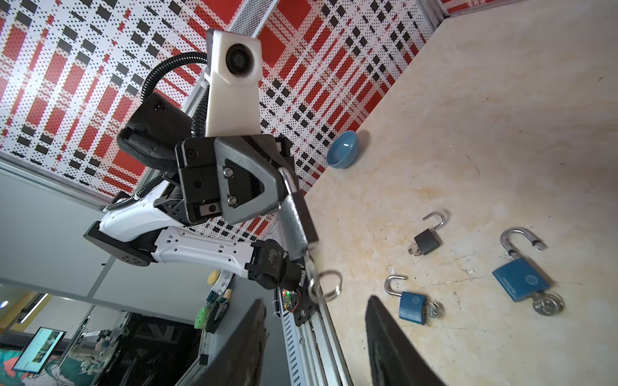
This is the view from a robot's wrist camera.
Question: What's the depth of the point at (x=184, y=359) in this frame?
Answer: 2275 millimetres

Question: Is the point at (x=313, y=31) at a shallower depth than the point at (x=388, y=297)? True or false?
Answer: false

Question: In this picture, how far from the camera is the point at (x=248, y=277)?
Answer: 467 millimetres

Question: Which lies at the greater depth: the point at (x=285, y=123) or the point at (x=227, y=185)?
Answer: the point at (x=285, y=123)

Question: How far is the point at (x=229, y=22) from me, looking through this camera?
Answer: 551 millimetres

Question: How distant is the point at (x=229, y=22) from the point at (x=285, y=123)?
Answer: 279 millimetres

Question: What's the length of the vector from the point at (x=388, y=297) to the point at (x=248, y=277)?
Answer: 283 millimetres

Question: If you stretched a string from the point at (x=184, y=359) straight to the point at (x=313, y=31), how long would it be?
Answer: 3006 millimetres

